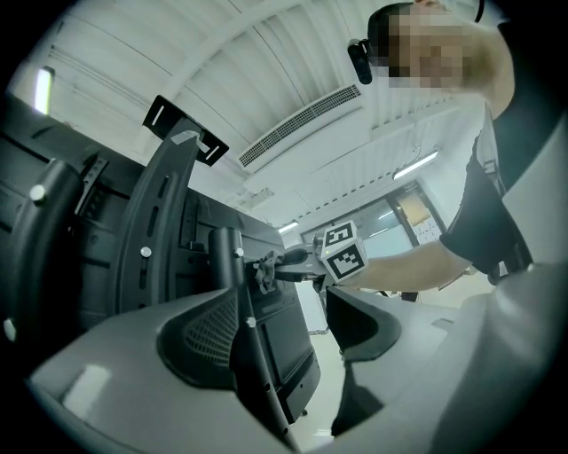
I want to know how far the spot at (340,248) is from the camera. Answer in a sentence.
The depth is 0.198 metres.
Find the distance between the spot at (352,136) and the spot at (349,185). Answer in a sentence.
The distance is about 1.728 metres.
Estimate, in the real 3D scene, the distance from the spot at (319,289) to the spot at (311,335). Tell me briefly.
Approximately 3.673 metres.
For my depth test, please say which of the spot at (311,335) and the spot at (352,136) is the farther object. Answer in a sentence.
The spot at (311,335) is more distant.
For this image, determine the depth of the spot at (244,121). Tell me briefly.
Looks like 1.159 metres.
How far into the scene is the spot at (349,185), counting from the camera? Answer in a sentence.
That's 2.817 metres.
